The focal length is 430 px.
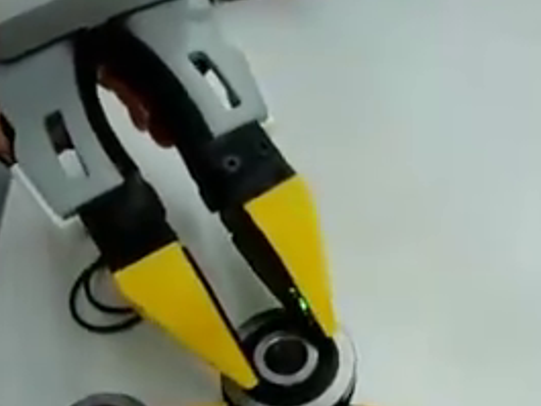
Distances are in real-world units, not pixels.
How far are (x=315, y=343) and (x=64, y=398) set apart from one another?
98mm

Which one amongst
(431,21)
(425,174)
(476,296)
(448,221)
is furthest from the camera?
(431,21)

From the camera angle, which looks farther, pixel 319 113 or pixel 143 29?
pixel 319 113

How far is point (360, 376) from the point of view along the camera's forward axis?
135 mm

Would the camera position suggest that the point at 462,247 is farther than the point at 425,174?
No

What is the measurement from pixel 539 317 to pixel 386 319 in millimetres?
61

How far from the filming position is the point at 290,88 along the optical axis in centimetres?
30.3

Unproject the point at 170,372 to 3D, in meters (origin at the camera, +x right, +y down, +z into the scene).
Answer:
(-0.036, 0.061, 0.145)

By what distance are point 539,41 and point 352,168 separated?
0.291 metres

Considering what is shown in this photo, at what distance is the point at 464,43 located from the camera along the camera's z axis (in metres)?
0.344

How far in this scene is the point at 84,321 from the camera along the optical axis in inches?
6.54

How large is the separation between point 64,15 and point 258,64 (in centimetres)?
24.8

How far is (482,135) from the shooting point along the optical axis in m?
0.232

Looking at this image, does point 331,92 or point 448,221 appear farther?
point 331,92

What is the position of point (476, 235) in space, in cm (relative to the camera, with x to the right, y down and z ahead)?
(9.1, 1.5, 17.5)

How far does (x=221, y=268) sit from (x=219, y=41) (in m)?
0.092

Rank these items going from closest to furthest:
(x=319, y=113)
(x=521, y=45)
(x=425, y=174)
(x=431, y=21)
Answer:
1. (x=425, y=174)
2. (x=319, y=113)
3. (x=521, y=45)
4. (x=431, y=21)

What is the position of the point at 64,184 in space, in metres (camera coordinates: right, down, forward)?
(-0.059, -0.005, 0.114)

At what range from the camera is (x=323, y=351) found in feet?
0.402

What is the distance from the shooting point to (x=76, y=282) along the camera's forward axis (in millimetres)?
180

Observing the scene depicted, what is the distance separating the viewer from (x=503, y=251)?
16.5 centimetres

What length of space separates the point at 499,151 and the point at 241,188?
0.553 feet

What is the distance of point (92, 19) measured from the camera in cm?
12.4
